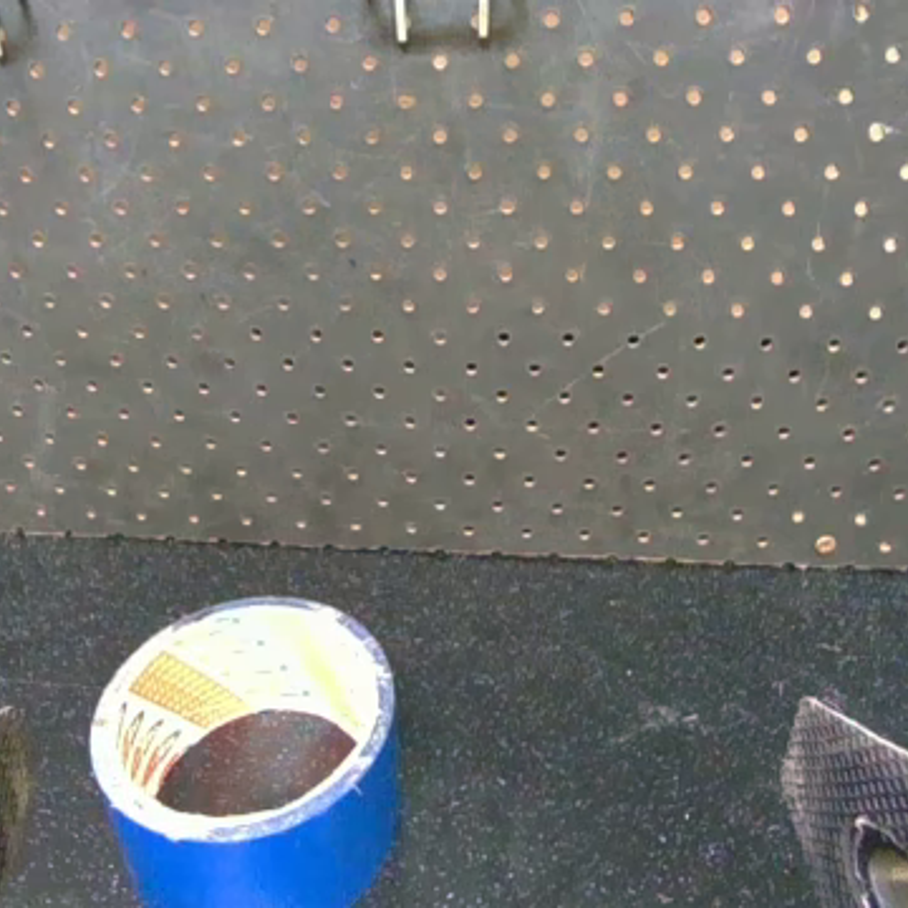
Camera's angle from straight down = 60°
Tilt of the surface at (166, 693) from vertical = 2°
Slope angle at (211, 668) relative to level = 90°
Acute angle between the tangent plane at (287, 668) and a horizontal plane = 85°
